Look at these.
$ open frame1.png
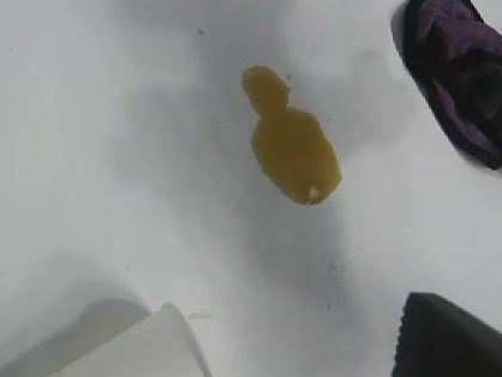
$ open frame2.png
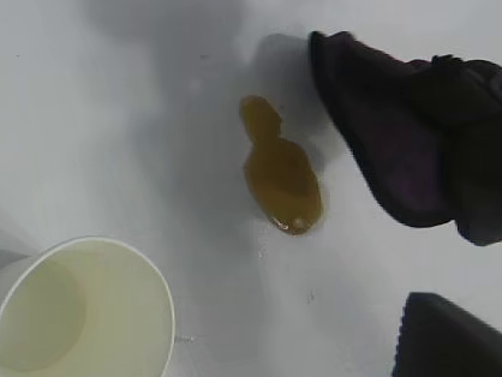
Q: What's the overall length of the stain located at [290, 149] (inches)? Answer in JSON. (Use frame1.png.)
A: {"answer_in": 4}
